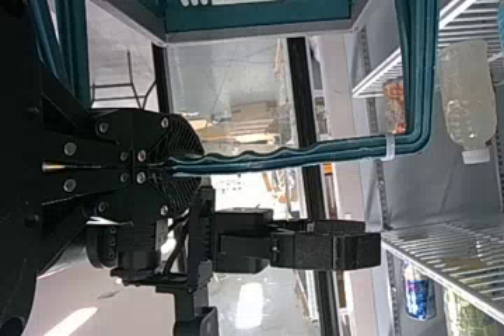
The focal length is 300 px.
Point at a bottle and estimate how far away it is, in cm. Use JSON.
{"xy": [466, 83], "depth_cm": 37.0}
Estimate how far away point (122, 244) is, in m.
0.302
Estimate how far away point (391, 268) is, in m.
0.611
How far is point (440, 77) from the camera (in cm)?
39.5
